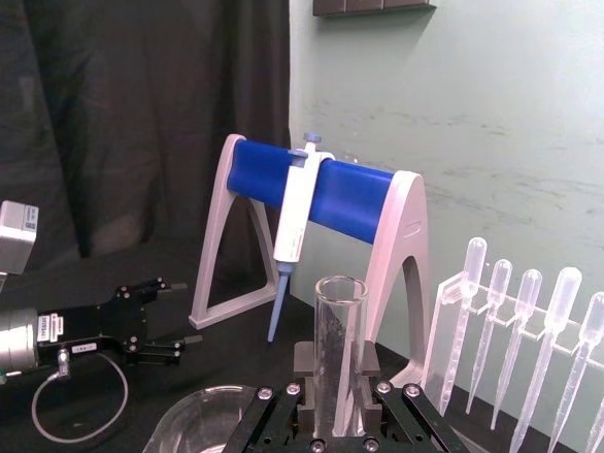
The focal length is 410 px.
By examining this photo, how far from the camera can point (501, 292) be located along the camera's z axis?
333 mm

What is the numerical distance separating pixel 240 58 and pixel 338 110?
234 mm

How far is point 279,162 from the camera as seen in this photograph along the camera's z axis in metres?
0.486

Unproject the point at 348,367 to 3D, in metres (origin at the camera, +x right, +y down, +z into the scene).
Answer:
(0.016, 0.049, 0.140)

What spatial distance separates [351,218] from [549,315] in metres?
0.187

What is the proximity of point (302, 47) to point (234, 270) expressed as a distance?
0.525 m

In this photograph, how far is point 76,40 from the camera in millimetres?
686

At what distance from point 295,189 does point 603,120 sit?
475 millimetres

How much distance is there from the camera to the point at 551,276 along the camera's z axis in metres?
0.673

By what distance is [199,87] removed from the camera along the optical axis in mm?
829

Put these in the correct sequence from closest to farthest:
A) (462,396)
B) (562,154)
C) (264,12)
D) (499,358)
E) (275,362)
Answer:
(462,396), (275,362), (562,154), (499,358), (264,12)

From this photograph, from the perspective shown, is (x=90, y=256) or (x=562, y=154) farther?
(x=90, y=256)

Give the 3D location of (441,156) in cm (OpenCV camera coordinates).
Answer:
(26.1, -13.1, 75.6)

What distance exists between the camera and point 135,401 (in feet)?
1.516

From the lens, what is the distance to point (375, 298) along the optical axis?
383 millimetres

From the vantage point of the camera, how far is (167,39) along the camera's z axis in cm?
77.0

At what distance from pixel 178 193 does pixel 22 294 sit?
1.129 ft

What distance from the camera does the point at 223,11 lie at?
80.6 centimetres

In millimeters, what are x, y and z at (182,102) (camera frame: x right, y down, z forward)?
(-241, -251, 823)

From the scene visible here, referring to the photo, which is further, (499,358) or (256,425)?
(499,358)

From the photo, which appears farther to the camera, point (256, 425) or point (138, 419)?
point (138, 419)

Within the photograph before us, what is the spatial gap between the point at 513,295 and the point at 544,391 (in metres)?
0.188

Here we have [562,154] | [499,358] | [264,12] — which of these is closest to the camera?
[562,154]
